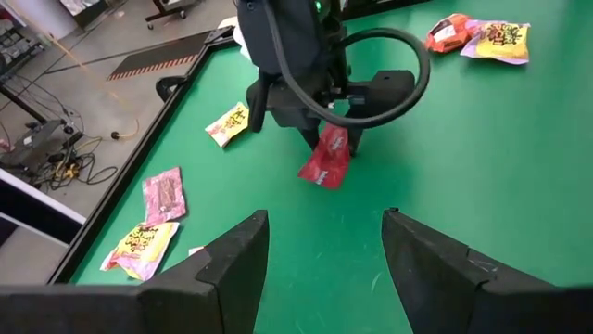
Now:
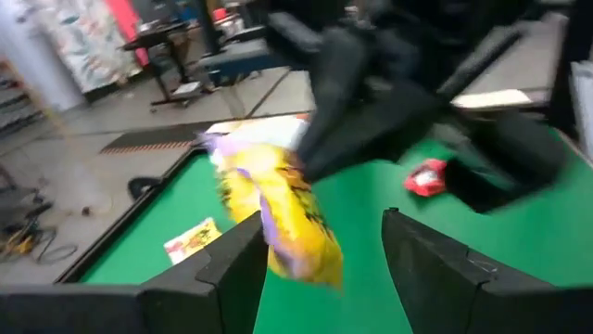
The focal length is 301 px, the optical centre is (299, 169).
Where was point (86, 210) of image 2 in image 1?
[114, 134]
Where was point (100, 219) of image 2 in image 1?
[129, 140]
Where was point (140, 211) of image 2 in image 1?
[172, 111]
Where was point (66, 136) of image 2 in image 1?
[72, 66]
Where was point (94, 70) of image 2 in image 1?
out of view
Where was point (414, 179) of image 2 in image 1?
[433, 36]
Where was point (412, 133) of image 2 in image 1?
moved
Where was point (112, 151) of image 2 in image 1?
[121, 75]
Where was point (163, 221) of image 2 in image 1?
[197, 112]
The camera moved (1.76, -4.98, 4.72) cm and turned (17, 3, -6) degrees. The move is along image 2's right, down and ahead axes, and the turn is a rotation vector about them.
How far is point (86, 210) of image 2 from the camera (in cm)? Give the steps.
Match in image 1: (114, 134)
Lens distortion: small
Corrected for the turn = (114, 134) rotated by (-17, -3, 6) degrees = (92, 203)
Shift in y = 203 - 210 = -7 px, too small to triangulate
Depth: about 235.9 cm
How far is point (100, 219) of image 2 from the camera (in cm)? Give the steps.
Match in image 1: (129, 140)
Lens distortion: small
Corrected for the turn = (129, 140) rotated by (-17, -3, 6) degrees = (106, 211)
Shift in y = 211 - 219 = -8 px, too small to triangulate
Depth: about 222.7 cm
